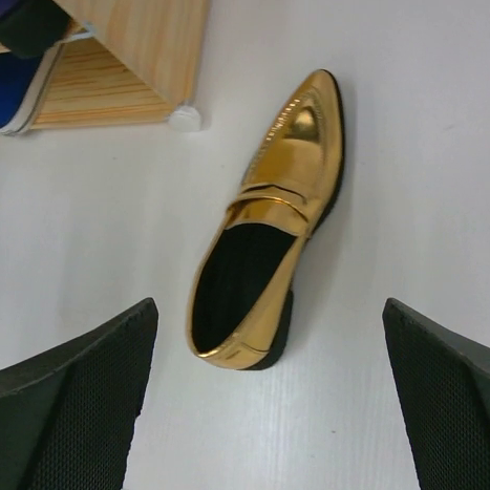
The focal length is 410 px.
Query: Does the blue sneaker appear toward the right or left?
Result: left
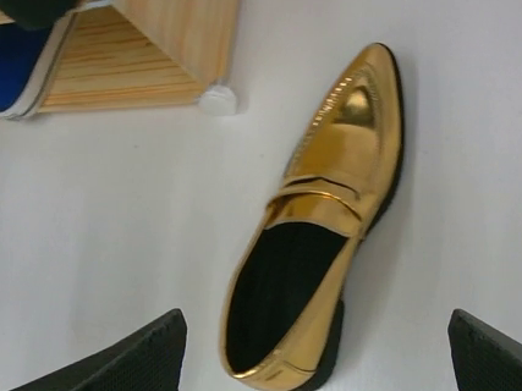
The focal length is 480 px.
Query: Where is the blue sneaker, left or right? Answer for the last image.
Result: left
